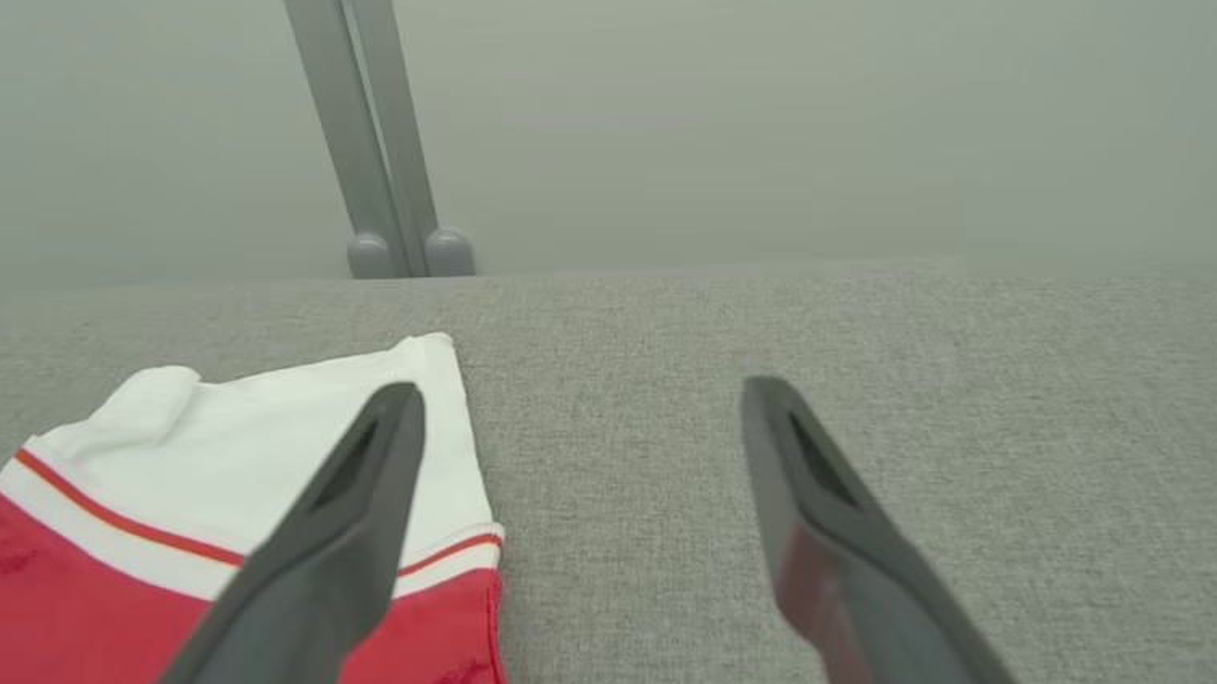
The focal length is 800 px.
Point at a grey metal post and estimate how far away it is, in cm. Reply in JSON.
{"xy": [330, 23], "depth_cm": 57.3}
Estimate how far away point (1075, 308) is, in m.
0.296
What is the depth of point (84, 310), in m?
0.369
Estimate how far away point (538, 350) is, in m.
0.301
